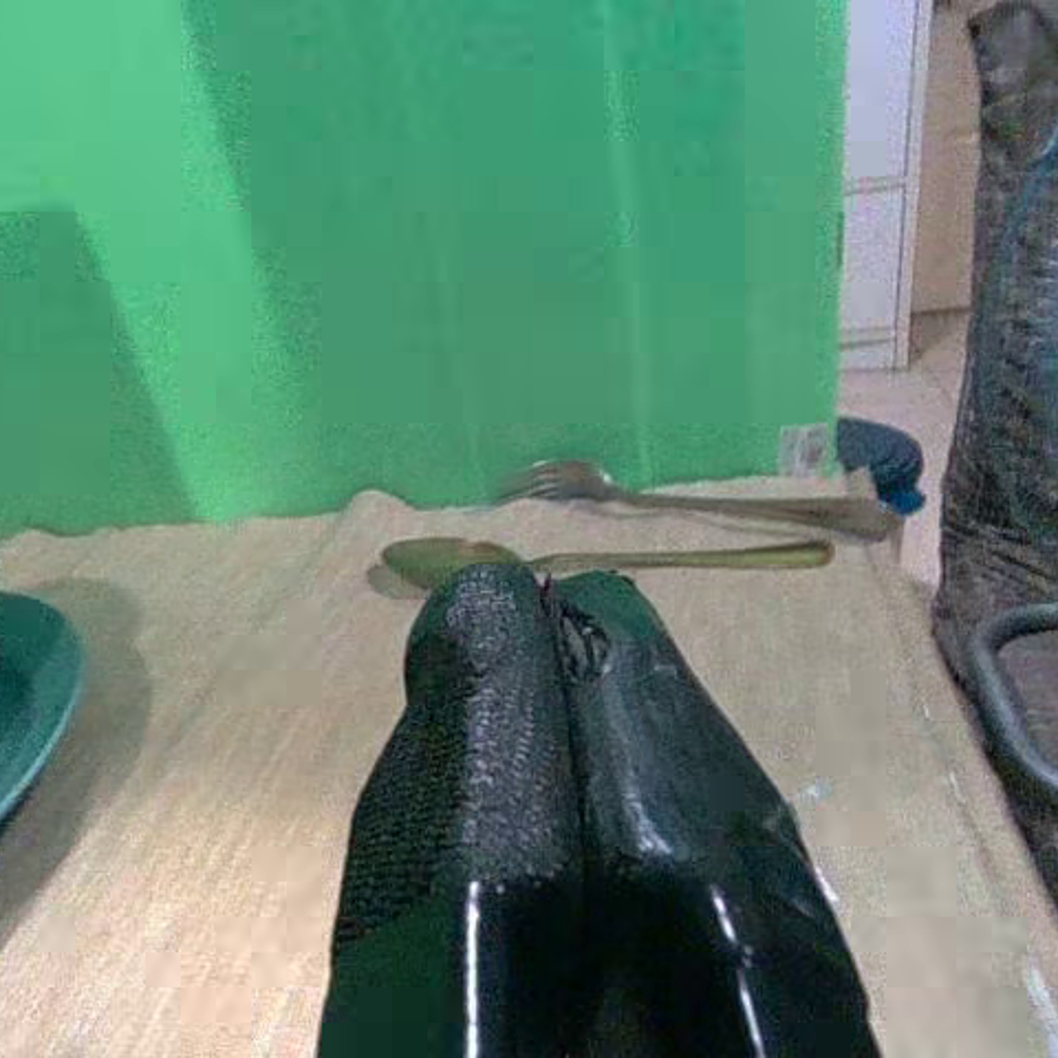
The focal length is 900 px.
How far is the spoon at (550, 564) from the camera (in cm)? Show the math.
Real span ~ 18.3 cm
Edge pixels: (386, 564), (823, 564)
Span in pixels = 823 - 386 = 437 px
Depth = focal length * real span / span in pixels = 900 * 18.3 / 437 = 37.7 cm
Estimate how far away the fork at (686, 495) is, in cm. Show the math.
Real span ~ 17.1 cm
Edge pixels: (516, 477), (900, 519)
Span in pixels = sqrt((900 - 516)**2 + (519 - 477)**2) = 386 px
Depth = focal length * real span / span in pixels = 900 * 17.1 / 386 = 39.9 cm
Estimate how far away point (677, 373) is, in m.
0.40
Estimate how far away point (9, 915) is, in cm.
27.2
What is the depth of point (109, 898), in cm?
27.1
